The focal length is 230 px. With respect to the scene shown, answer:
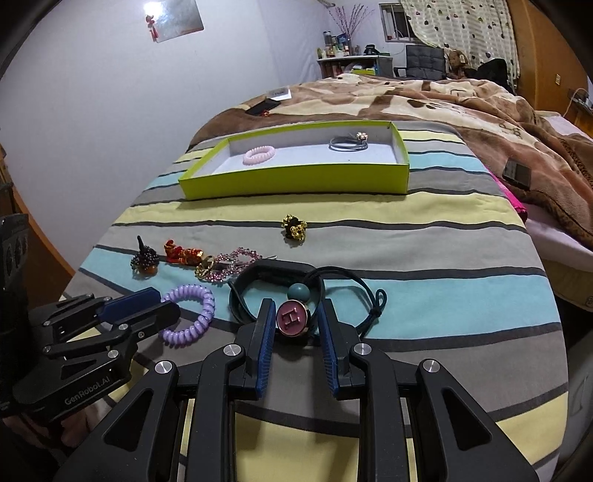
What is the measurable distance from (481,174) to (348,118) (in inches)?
19.58

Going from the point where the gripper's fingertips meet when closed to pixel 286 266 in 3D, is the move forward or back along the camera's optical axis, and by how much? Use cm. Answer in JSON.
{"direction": "forward", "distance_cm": 2.4}

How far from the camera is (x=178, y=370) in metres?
0.063

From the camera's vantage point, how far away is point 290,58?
1.679 metres

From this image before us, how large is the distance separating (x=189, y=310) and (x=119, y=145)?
152.3 centimetres

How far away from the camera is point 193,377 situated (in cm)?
6.2

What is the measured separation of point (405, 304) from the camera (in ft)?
0.430

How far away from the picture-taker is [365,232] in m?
0.180

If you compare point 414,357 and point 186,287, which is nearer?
point 414,357

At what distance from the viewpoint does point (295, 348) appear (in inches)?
4.98

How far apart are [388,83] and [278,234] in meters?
1.412

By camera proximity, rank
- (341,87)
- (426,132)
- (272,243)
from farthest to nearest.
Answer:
(341,87) → (426,132) → (272,243)

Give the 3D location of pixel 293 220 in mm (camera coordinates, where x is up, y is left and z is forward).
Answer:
(25, 1, 193)

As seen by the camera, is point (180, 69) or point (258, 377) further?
point (180, 69)

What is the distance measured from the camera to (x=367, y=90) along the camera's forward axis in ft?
2.776

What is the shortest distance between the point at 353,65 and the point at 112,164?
2.470 m

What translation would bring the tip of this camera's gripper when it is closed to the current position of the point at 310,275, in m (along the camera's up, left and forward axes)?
(0.020, -0.009, 0.017)

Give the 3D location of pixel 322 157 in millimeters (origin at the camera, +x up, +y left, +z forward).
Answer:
(125, -37, 291)

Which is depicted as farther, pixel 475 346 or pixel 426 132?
pixel 426 132

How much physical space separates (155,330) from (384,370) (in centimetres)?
13.8

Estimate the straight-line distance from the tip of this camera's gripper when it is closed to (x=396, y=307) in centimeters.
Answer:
6.3

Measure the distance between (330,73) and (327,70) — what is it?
0.051 m

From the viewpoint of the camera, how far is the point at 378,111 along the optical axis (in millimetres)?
632

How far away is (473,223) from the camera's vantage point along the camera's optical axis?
15.8 centimetres

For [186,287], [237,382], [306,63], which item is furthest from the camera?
[306,63]

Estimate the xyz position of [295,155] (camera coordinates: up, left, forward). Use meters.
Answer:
(0.135, -0.001, 0.312)

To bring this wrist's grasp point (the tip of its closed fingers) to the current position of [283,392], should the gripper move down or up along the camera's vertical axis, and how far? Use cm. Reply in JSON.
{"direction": "down", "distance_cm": 4.2}
